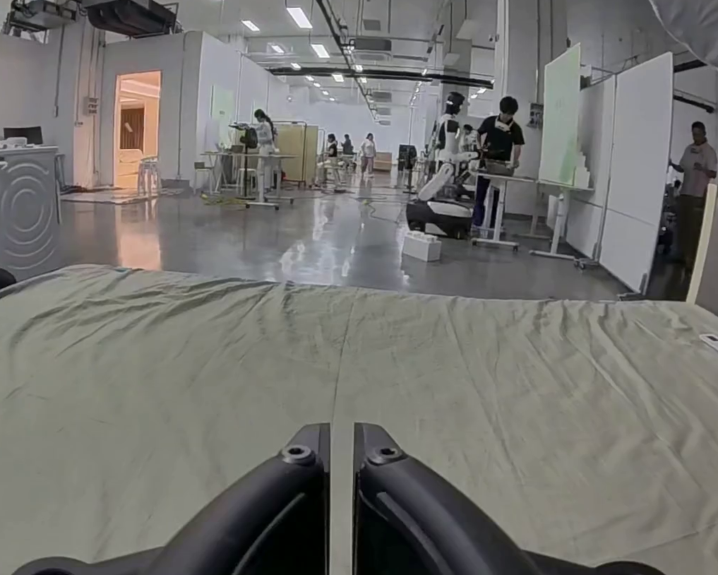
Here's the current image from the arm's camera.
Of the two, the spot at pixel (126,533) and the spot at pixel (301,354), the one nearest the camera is the spot at pixel (126,533).
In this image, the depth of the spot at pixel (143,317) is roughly 29.6 inches.
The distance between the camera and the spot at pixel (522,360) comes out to 27.8 inches.
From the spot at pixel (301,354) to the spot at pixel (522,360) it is 15.9 inches.
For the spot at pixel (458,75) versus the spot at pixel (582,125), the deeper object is the spot at pixel (458,75).
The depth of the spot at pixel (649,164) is 93.2 inches.
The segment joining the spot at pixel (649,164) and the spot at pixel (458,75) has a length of 211.2 inches.
